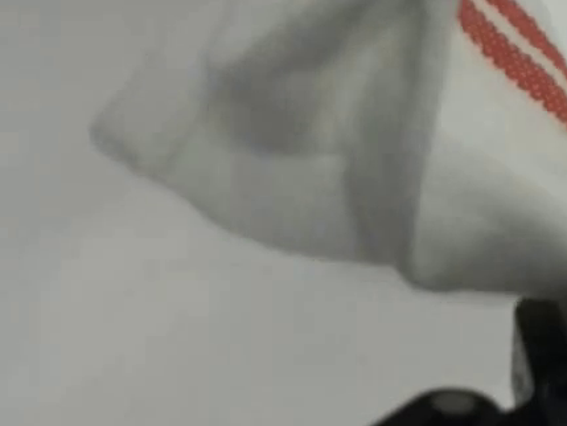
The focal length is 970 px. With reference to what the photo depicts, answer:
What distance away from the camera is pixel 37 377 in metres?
0.318

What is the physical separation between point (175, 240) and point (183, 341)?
3.6 centimetres

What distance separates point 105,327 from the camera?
0.321 metres

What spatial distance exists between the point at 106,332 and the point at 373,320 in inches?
3.72

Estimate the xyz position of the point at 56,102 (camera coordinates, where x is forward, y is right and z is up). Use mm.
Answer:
(297, -65, 32)

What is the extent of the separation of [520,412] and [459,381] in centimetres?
25.7

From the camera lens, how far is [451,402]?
0.383 ft

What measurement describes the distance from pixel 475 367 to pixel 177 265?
13.0 cm

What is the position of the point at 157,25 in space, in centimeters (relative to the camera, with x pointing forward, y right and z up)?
(30.2, -3.7, 5.6)

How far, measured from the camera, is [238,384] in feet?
1.128

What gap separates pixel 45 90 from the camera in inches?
11.63

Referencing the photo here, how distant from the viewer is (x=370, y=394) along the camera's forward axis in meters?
0.364

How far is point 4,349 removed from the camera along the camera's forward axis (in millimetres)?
312

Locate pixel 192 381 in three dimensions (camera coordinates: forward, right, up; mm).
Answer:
(337, -30, -57)

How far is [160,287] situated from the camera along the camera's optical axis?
323mm

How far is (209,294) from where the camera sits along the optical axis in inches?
12.97
